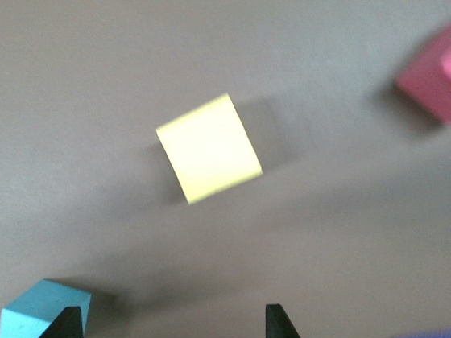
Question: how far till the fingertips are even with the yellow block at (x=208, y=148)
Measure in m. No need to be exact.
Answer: 0.08 m

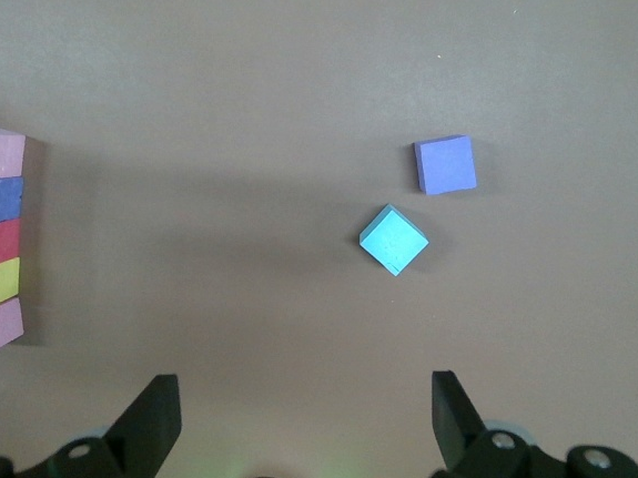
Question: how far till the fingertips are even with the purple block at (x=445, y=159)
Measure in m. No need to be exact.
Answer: 0.35 m

